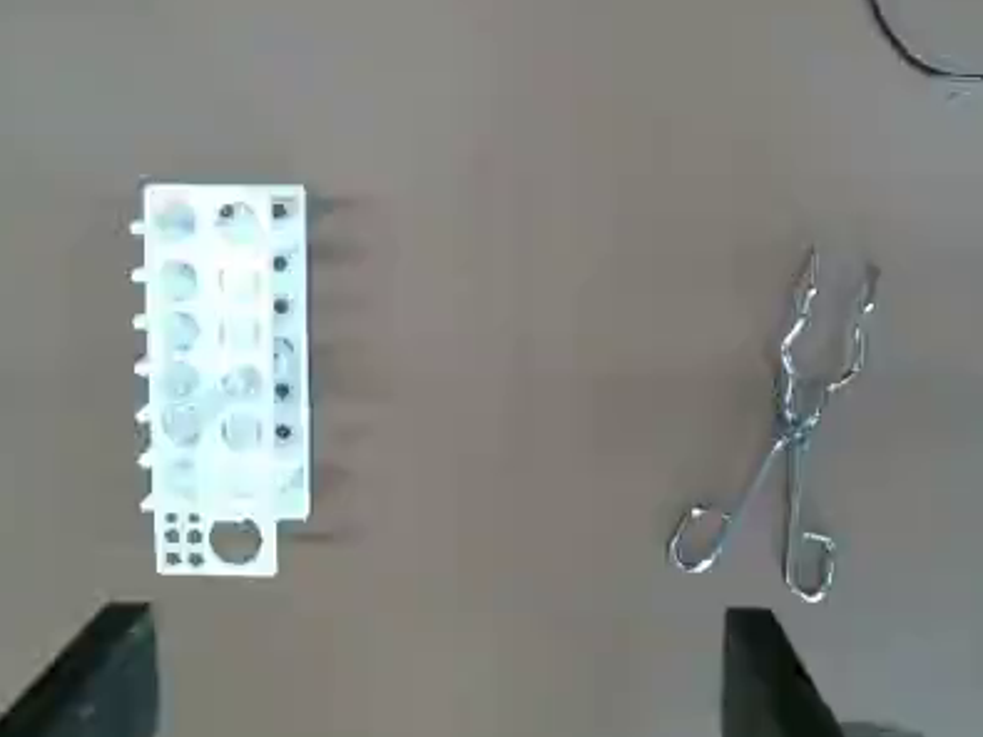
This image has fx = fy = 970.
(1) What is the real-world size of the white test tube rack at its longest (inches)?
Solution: About 8.8 inches.
